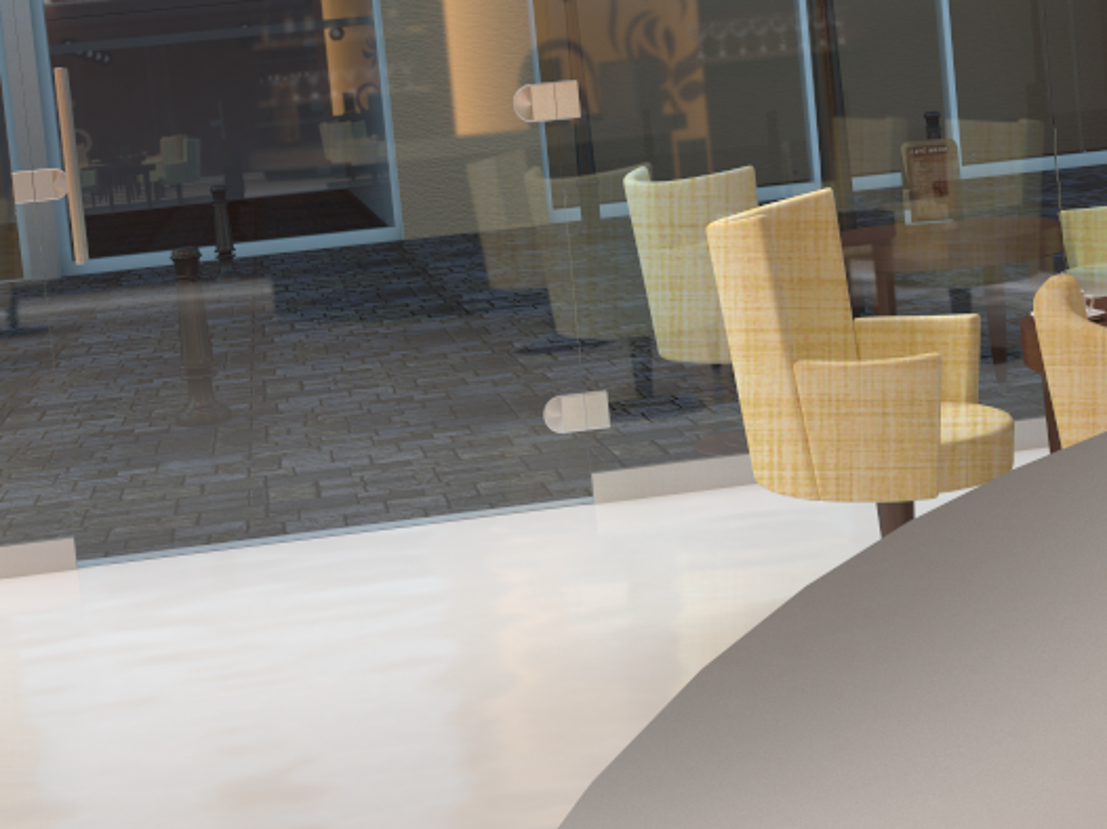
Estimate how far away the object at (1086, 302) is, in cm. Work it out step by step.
Edge pixels: (1034, 301), (1104, 308)
Actual size: about 16.7 cm
Size in the image = sqrt((1104 - 1034)^2 + (308 - 301)^2) = 70 px
Focal length: about 1870 px
Distance from the camera = focal length * actual size / size in the image = 1870 * 16.7 / 70 = 446.1 cm
